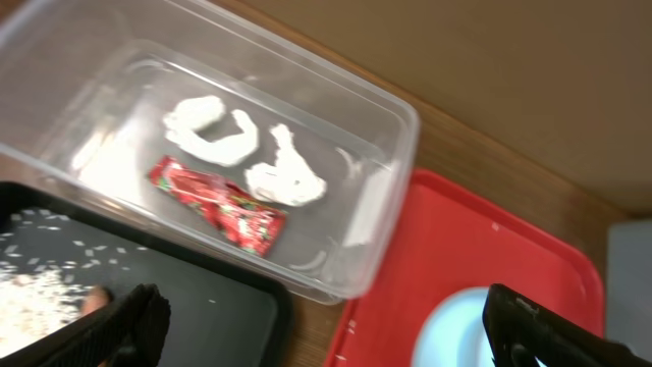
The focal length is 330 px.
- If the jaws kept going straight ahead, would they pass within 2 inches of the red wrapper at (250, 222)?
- nope
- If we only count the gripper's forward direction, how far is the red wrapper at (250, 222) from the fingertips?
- around 20.2 centimetres
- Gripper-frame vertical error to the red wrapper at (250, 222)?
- down 10.3 centimetres
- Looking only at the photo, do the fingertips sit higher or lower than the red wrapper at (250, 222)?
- lower
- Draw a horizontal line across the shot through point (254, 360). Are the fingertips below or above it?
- above
